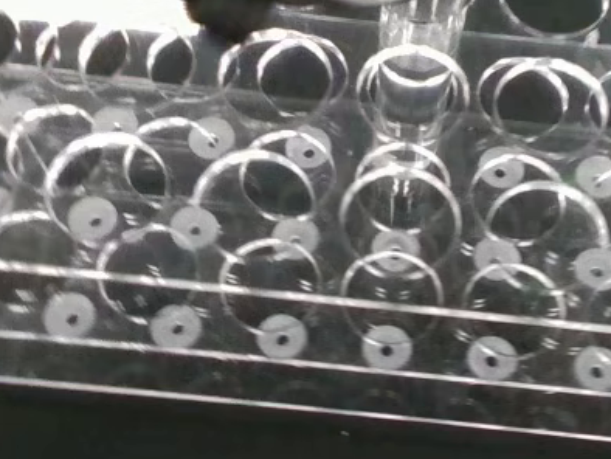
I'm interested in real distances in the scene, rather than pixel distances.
Q: how far point column 383, row 385 from point column 174, row 400
A: About 1.8 inches, straight-line.
Q: Identify the one closer to the camera: point column 365, row 416 or point column 450, row 33.
A: Point column 450, row 33, I think.
Q: Is the separation between point column 174, row 400 and the camera under 6 inches? Answer yes or no.
A: No
Q: Camera-to-point column 207, row 434 range?
A: Roughly 8.3 inches from the viewpoint.
Q: From this vantage point, how far off is point column 540, row 340?
A: Point column 540, row 340 sits about 8.4 inches away.
Q: Please compute the straight-line distance between point column 540, row 340 and point column 365, row 416.
A: roughly 1.7 inches
Q: Determine whether point column 247, row 419 is positioned at a distance of less than 4 inches from the camera. Answer yes or no.
A: No
